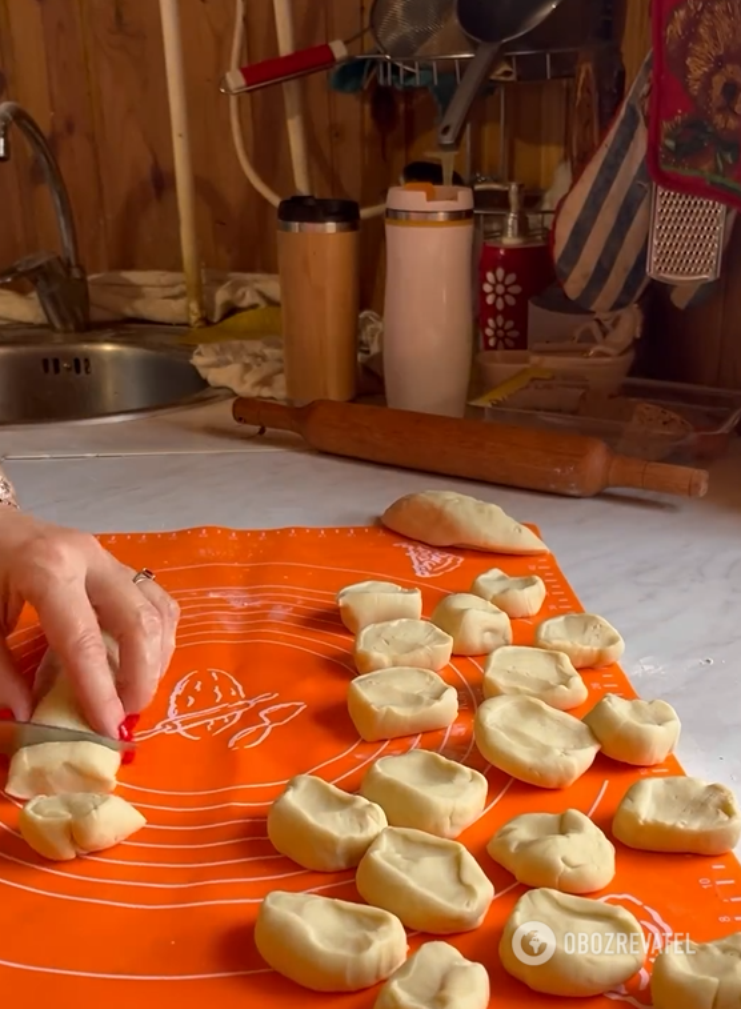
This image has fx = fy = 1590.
<question>How far does the camera sit from the log of dough at (460, 524)?
Options: 1.89 m | 2.90 m | 4.46 m | 1.23 m</question>
<answer>1.23 m</answer>
<question>in the picture how much farther away the rolling pin handle at (657, 477) is than the surface at (55, 851)
Options: 0.19 m | 0.77 m | 0.38 m | 1.55 m</question>
<answer>0.38 m</answer>
<question>Is the separation between the wooden rolling pin and the camera under 3 m?
Options: Yes | No</question>
<answer>Yes</answer>
<question>I want to know how far the brown tumbler with lid is from the camera.
Options: 2.38 m | 3.64 m | 1.55 m | 5.58 m</question>
<answer>1.55 m</answer>
<question>Work out how far the wooden rolling pin at (468, 447) is from the rolling pin handle at (657, 477).
Options: 0.12 m | 0.17 m | 0.23 m</question>
<answer>0.17 m</answer>
<question>What's the range from the camera to the surface at (321, 811)?
Options: 0.93 m | 1.92 m</question>
<answer>0.93 m</answer>
<question>Is the surface at (699, 376) nearer than 2.5 m to the camera or not?
Options: No | Yes</question>
<answer>Yes</answer>
<question>How much distance separates the camera from the surface at (641, 648)?
Options: 0.67 m | 1.10 m</question>
<answer>1.10 m</answer>
